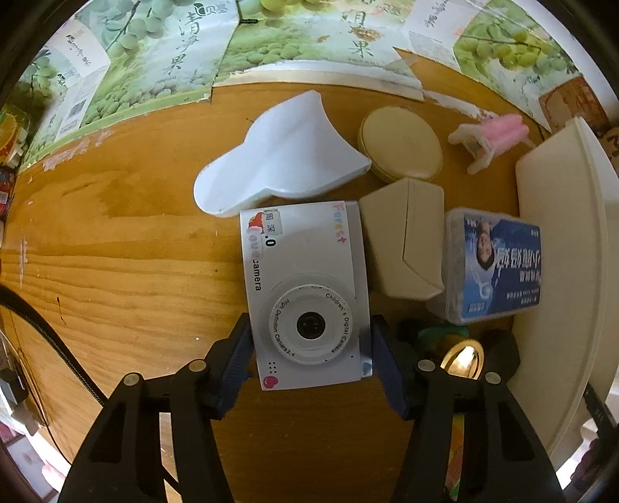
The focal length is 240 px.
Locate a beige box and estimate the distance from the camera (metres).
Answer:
[406, 240], 0.105 metres

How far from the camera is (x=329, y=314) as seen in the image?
9.9 centimetres

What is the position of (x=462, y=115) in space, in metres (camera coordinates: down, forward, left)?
(-0.114, 0.136, -0.121)

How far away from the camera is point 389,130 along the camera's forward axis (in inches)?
4.54

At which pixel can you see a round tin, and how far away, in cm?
(400, 144), 11.5 cm

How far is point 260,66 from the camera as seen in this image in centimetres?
12.6

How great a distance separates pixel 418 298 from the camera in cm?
10.4

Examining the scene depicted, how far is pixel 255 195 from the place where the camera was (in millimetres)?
108

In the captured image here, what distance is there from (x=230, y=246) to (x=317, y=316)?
61 mm

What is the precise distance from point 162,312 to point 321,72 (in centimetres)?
18.8

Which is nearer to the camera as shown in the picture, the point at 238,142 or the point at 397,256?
the point at 397,256

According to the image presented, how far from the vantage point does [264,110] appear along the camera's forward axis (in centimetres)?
12.7

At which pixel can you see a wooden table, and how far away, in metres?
[115, 251], 0.118 metres

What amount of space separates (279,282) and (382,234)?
0.169 ft

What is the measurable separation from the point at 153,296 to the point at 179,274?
0.96 inches

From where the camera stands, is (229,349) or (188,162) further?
(188,162)

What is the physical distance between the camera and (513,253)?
98 millimetres

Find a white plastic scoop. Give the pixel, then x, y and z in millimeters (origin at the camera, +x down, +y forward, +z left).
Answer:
[281, 158], at (-48, 106, 14)

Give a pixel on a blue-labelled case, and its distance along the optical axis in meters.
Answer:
(493, 267), 0.097 meters

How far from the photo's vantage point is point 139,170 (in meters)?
0.121

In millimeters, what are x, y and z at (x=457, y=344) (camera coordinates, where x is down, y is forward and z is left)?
(38, 86, -65)

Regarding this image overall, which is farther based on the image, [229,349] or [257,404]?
[257,404]
